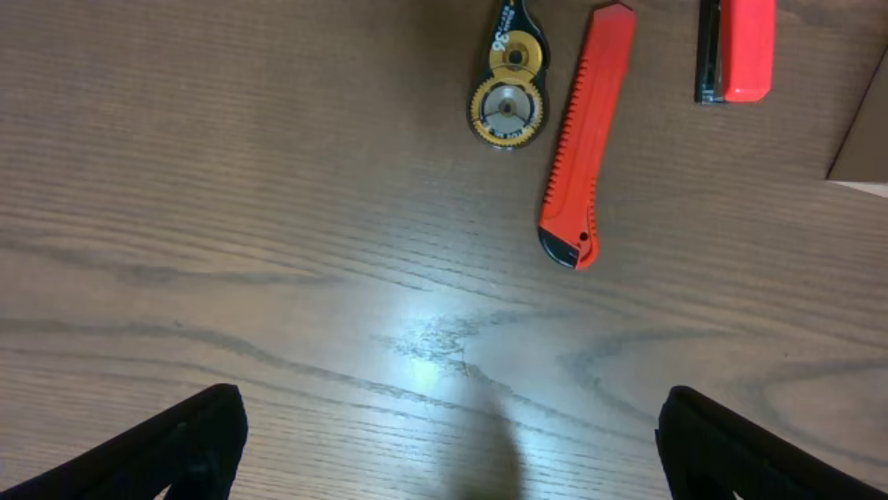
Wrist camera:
**Question:** Side offset from my fingertips to the orange utility knife?
Options: 72 millimeters left | 72 millimeters right
**Answer:** 72 millimeters right

**Question:** What's the distance to the orange utility knife from the camera position?
Options: 2647 millimeters | 565 millimeters | 261 millimeters | 1223 millimeters
**Answer:** 261 millimeters

